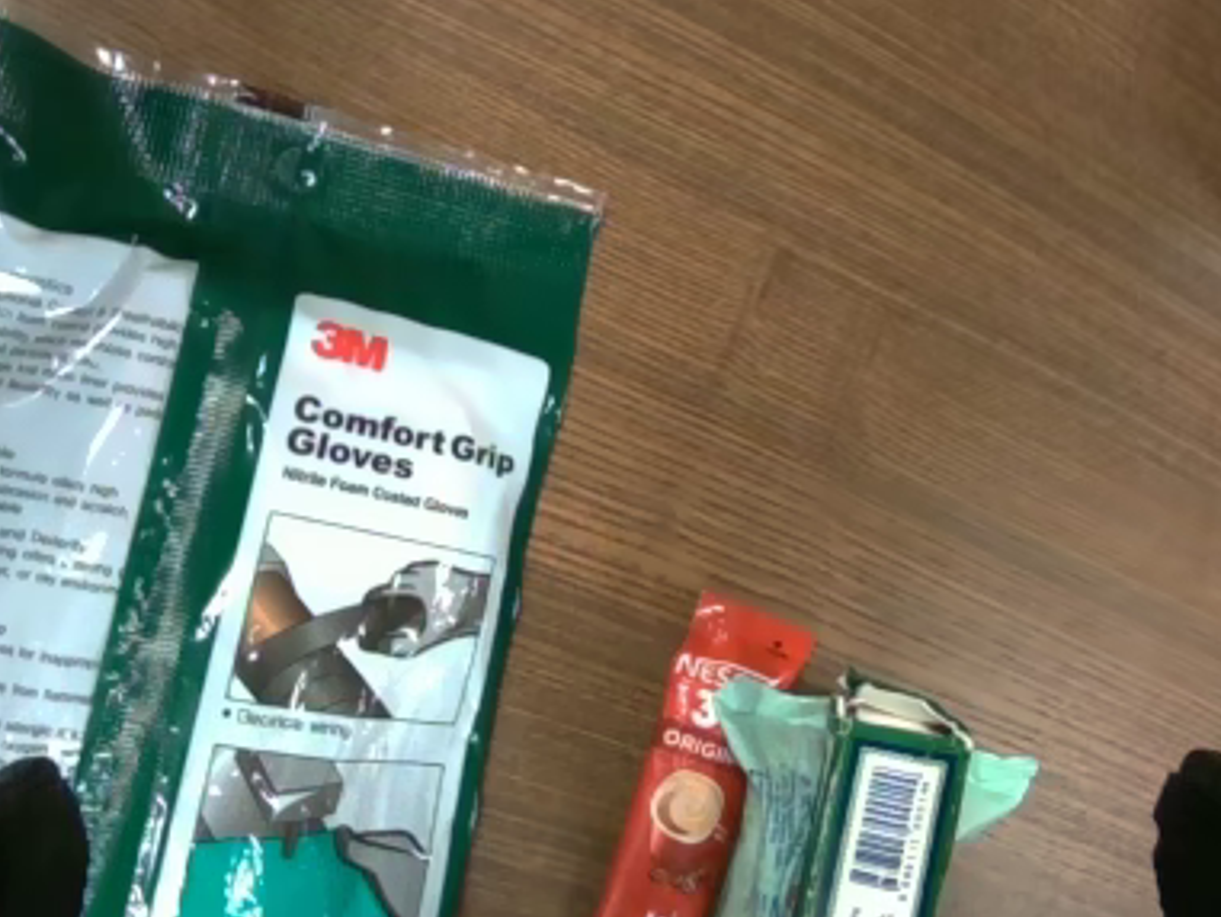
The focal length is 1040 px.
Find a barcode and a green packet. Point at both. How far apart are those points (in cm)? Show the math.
Barcode: at (892, 783), depth ≈ 20.1 cm
Green packet: at (216, 383), depth ≈ 21.2 cm
Gap across the image ≈ 15.6 cm
Depth gap = 21.2 - 20.1 = 1.1 cm
Total distance = √(gap across the image² + depth gap²) = √(15.6² + 1.1²) = 15.6 cm
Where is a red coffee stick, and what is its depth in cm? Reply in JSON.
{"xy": [741, 642], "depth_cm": 25.5}
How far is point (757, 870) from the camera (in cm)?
23.0
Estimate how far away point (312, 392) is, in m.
0.218
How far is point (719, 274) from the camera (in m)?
0.269
